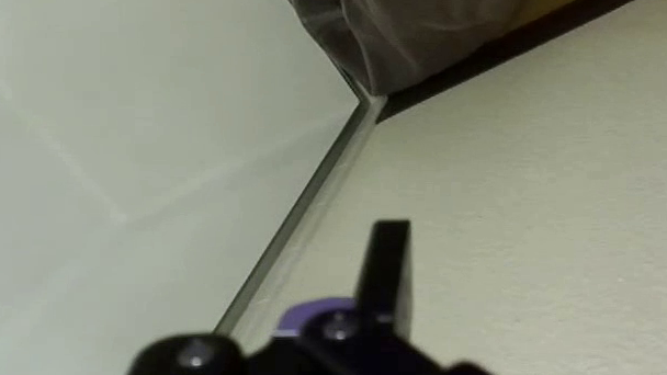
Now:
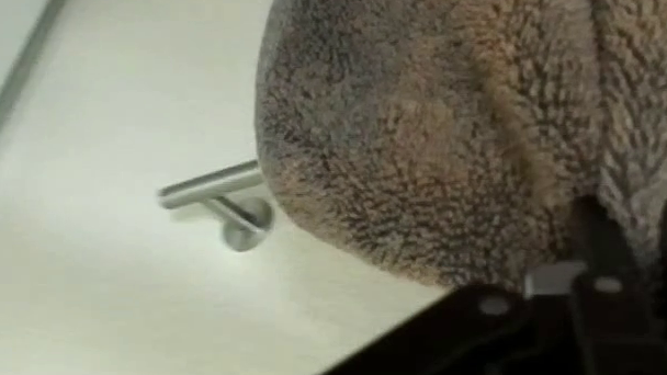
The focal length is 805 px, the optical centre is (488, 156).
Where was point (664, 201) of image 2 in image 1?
moved
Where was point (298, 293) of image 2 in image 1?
out of view
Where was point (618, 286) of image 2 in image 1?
on the gripper
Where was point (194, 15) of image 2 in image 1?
out of view
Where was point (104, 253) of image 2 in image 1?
out of view
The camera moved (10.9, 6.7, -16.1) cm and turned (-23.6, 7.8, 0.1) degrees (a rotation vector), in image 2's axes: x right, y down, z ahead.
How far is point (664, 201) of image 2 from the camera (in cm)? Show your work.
Same point in image 1: it moved, so can't triangulate
Estimated depth ≈ 15.8 cm
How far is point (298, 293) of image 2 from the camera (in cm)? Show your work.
Same point in image 1: out of view, so can't triangulate
Estimated depth ≈ 65.6 cm
